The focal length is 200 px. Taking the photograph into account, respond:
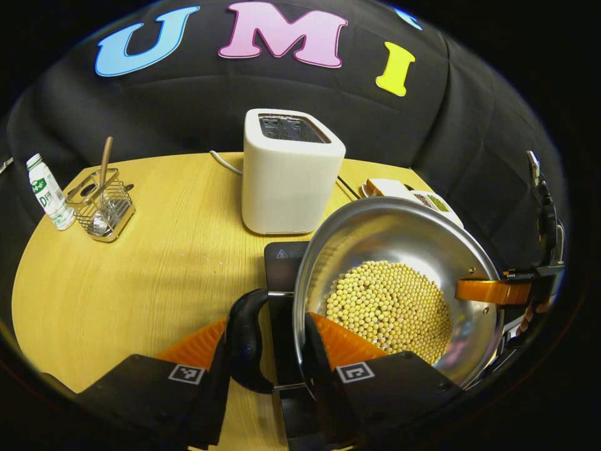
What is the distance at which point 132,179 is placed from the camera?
14.08 inches

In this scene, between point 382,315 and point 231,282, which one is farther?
point 231,282

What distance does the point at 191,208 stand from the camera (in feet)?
1.08

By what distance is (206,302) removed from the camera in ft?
0.72

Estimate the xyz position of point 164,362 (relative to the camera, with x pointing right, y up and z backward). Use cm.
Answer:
(-5.7, -7.0, -5.3)

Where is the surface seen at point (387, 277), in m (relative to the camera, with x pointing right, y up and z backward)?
(0.109, -0.071, -0.226)

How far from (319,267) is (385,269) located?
105 mm

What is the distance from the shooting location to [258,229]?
0.30 meters

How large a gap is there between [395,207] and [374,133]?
2.116 feet

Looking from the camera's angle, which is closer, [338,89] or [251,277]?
[251,277]

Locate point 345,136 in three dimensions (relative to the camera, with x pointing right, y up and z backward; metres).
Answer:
(0.176, 0.373, -0.681)

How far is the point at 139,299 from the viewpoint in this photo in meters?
0.19

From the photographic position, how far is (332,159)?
0.23 m

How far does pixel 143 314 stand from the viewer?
0.587 ft

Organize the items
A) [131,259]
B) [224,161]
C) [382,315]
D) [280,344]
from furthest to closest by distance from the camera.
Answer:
[224,161] → [131,259] → [382,315] → [280,344]

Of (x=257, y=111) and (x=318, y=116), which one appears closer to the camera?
(x=257, y=111)

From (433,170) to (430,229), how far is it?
0.83 meters

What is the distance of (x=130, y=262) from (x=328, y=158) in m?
0.33

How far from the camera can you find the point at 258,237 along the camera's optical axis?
31.2cm

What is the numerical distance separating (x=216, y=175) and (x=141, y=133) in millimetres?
369

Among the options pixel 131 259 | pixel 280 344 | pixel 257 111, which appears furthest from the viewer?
pixel 257 111

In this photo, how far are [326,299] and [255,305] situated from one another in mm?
89

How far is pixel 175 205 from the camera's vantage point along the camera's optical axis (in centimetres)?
32.6
